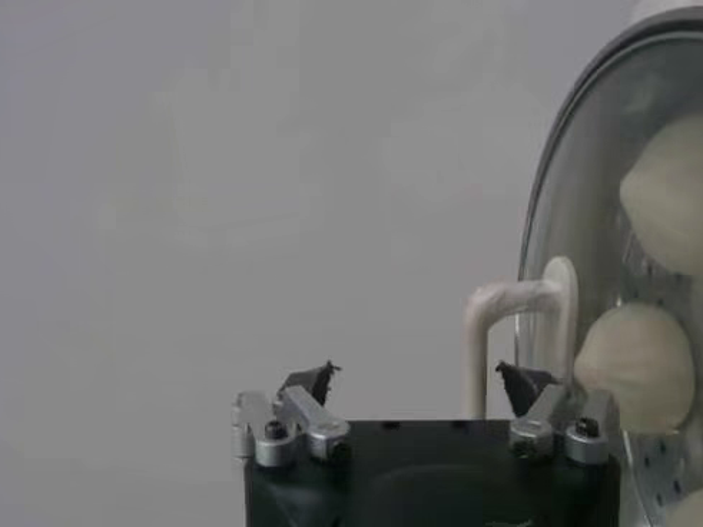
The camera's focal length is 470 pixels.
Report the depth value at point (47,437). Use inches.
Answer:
21 in.
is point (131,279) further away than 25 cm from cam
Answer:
Yes.
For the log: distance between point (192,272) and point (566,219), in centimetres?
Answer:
41 cm.
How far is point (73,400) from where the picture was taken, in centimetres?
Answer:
53 cm.
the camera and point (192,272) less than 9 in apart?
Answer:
No.
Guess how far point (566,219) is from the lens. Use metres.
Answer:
0.28 m.
